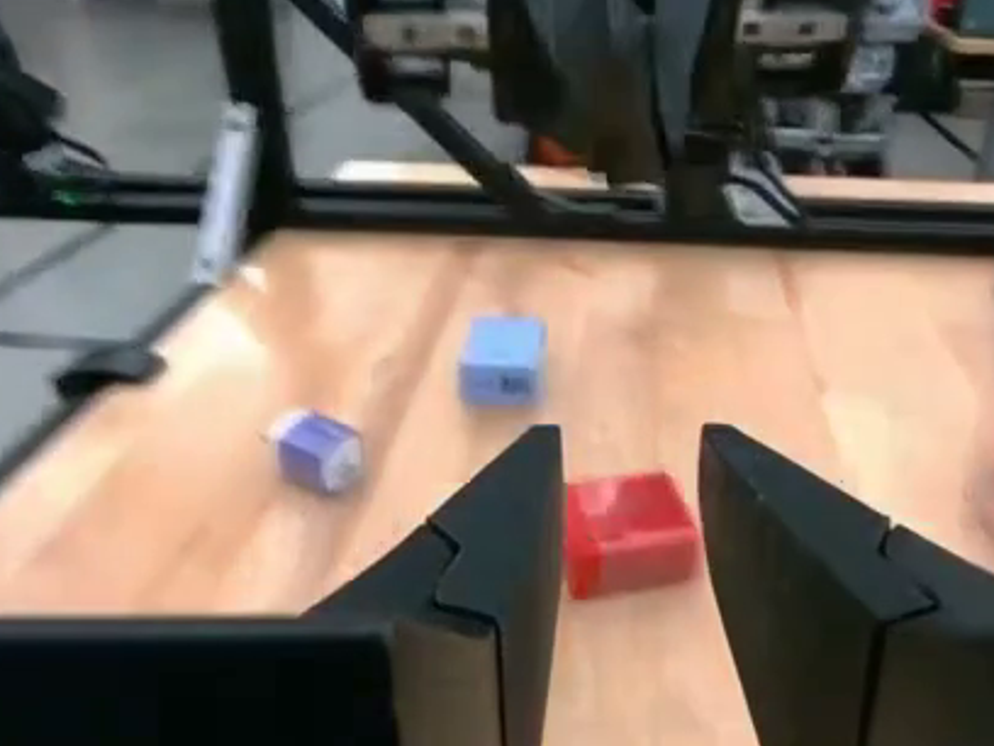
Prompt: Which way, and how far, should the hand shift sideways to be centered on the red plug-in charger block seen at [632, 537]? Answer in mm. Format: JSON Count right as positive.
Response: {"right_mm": 21}

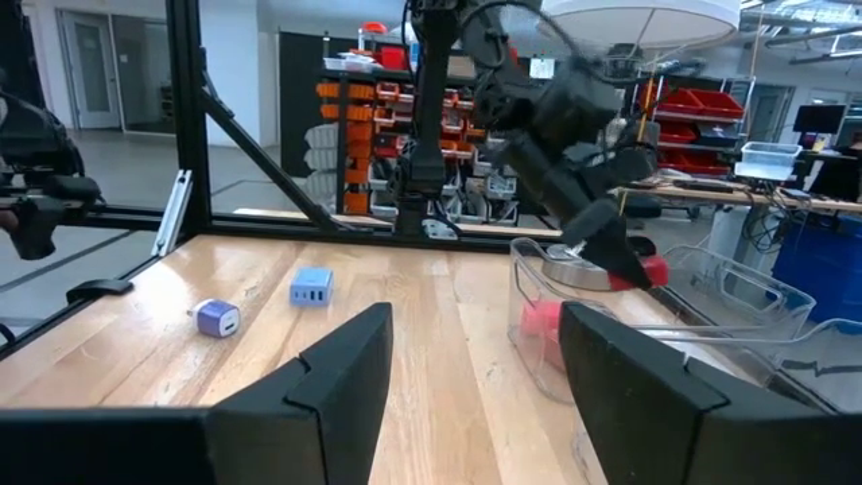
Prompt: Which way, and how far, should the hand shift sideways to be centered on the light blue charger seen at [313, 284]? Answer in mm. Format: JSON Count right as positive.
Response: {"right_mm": -154}

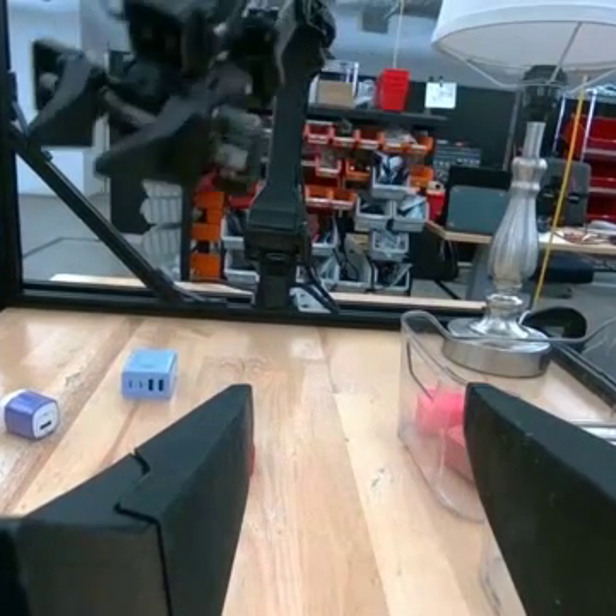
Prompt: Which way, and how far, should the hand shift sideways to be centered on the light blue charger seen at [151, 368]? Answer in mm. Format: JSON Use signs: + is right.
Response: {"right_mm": -155}

